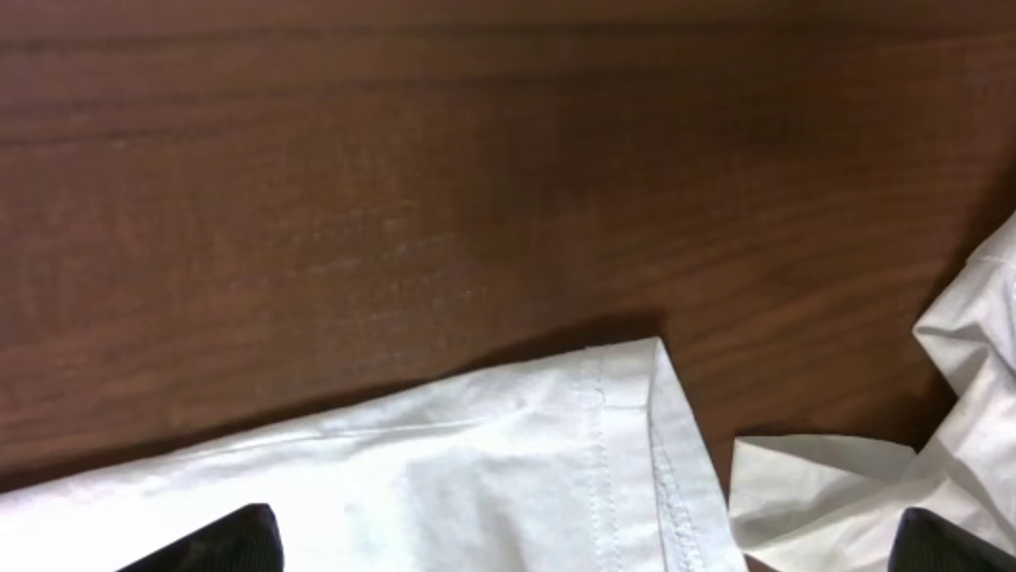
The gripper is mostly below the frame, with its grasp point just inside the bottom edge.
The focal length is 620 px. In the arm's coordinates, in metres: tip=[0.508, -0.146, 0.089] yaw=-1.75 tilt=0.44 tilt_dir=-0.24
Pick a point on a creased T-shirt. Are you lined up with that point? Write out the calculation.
Creased T-shirt: pixel (498, 504)
Going straight down, the gripper lands at: (575, 449)
Gap right in the picture: about -0.023 m
Gap up in the picture: about -0.016 m
Picture right, in the arm's axes = (cos(yaw), sin(yaw)) = (cos(-1.75), sin(-1.75)) = (-0.178, -0.984)
Picture up, in the arm's axes = (-sin(yaw), cos(yaw)) = (0.984, -0.178)
Move = gap right * picture right + gap up * picture up = -0.023 * (-0.178, -0.984) + (-0.016) * (0.984, -0.178) = (-0.012, 0.025) m
New position = tip + move = (0.508, -0.146) + (-0.012, 0.025) = (0.496, -0.121) m
Distance to move = sqrt((-0.012)^2 + 0.025^2) = 0.028 m
Lined up (within 0.02 m)? 0.028 >= 0.02, so no
